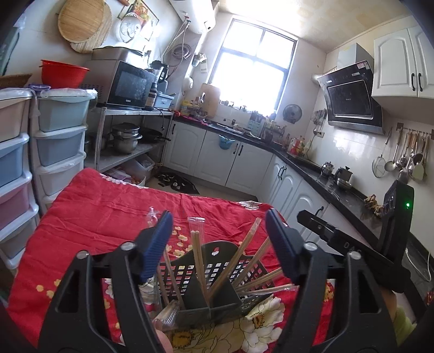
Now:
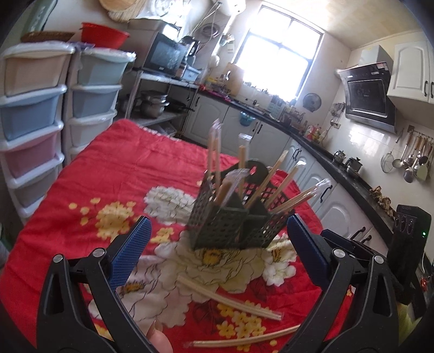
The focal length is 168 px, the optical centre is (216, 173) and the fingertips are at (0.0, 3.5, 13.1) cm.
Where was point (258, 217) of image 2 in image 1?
[226, 306]
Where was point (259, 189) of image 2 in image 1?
[226, 270]
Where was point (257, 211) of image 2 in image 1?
[224, 298]
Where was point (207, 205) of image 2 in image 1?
[165, 298]
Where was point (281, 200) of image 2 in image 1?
[258, 271]
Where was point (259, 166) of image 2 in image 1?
[224, 244]
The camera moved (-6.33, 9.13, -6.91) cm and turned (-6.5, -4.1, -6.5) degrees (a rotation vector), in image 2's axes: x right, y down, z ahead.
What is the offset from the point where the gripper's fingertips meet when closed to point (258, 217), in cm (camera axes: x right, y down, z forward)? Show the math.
In image 1: (226, 306)
Lens distortion: too large to triangulate
Estimated depth ≈ 26.6 cm
Right of the camera ≈ 7.0 cm
Down from the camera ≈ 7.4 cm
From the fingertips = (right, down, depth) − fingertips = (7.0, 7.4, 26.6) − (0.0, 3.5, 13.1) = (7.0, 3.9, 13.5) cm
Would the fingertips close on that exact spot? no
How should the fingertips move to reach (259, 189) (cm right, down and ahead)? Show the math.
In image 1: (226, 270)
Lens distortion: too large to triangulate
Estimated depth ≈ 31.1 cm
Right of the camera ≈ 8.2 cm
Down from the camera ≈ 3.0 cm
From the fingertips = (right, down, depth) − fingertips = (8.2, 3.0, 31.1) − (0.0, 3.5, 13.1) = (8.2, -0.5, 18.0) cm
Would the fingertips close on that exact spot? no
